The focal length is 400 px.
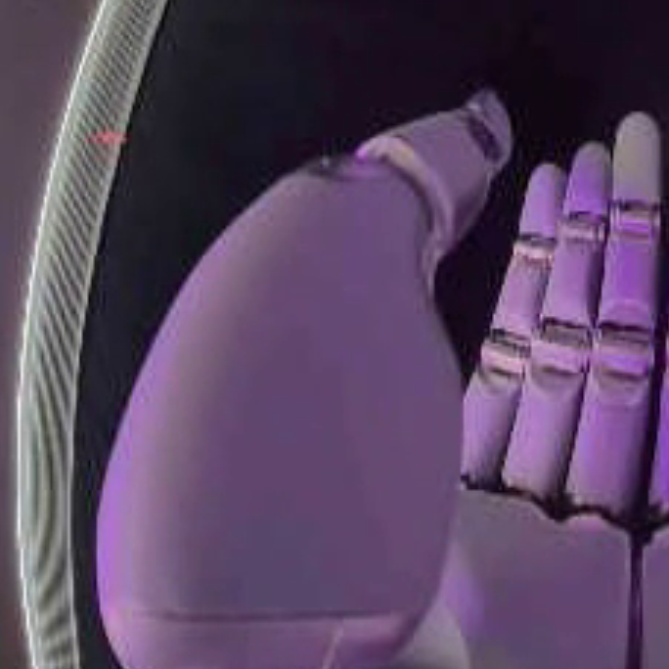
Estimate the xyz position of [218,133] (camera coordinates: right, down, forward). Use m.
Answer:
(-0.278, -0.358, 0.855)

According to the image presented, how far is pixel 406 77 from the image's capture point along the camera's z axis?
58.8 cm

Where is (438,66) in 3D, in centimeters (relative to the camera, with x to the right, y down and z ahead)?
(16.0, -34.7, 56.1)

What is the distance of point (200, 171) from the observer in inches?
34.45

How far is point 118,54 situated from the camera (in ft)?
3.60

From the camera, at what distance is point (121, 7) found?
107.2 cm

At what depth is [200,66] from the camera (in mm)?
942

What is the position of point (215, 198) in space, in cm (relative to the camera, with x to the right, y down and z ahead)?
(-26.6, -23.0, 83.8)

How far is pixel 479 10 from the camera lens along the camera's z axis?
514 mm

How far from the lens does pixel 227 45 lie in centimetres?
88.9

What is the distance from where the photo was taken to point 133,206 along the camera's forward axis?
41.14 inches

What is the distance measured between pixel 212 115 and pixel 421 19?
1.751 ft

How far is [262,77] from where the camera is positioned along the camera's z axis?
31.19 inches
